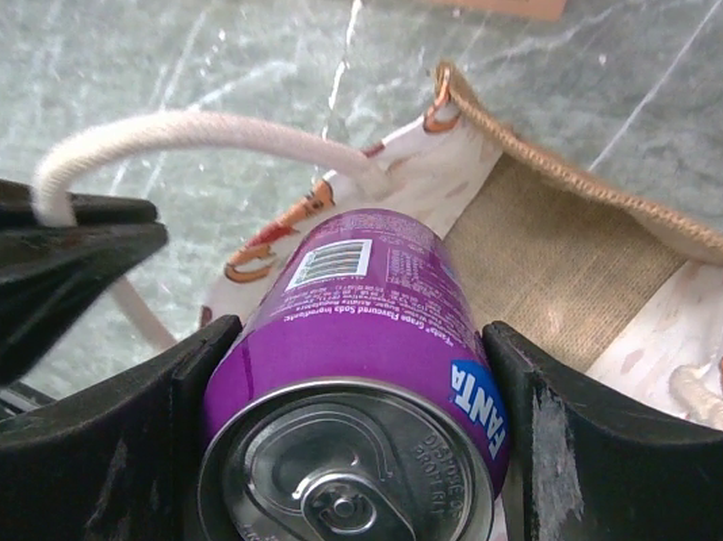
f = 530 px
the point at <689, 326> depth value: 21.7cm
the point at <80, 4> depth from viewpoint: 43.7cm
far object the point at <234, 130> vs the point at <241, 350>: the point at <234, 130>
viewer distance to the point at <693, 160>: 28.2cm
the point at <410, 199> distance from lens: 25.8cm
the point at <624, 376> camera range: 25.1cm
